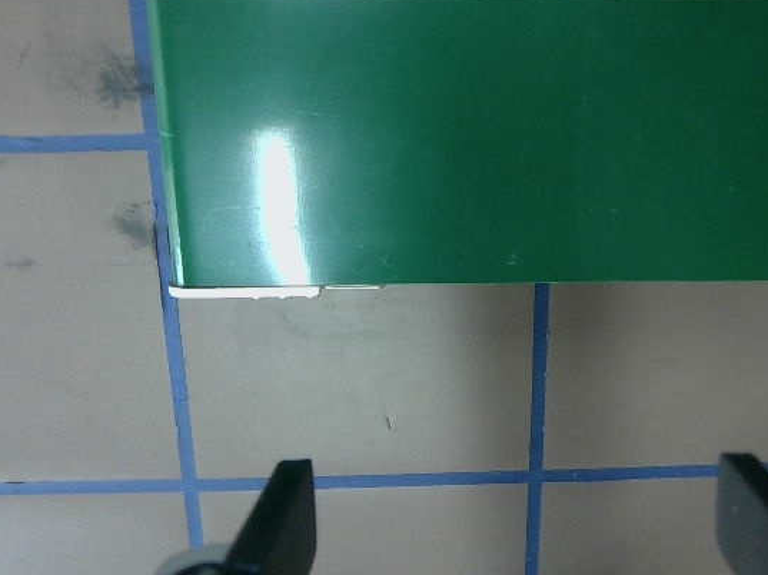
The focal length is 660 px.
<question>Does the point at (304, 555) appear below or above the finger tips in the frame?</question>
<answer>below</answer>
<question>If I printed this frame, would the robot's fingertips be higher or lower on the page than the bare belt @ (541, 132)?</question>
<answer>lower</answer>
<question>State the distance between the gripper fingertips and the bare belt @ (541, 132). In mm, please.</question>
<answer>216</answer>
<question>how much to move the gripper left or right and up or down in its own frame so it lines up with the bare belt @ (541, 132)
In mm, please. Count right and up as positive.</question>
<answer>[30, 91]</answer>
